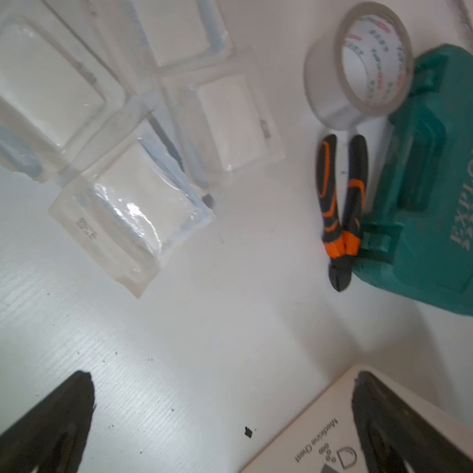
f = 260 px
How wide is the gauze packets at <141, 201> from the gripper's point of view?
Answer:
approximately 10.3 cm
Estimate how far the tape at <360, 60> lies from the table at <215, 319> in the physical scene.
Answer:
approximately 30.6 cm
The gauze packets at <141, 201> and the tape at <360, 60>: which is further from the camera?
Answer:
the tape
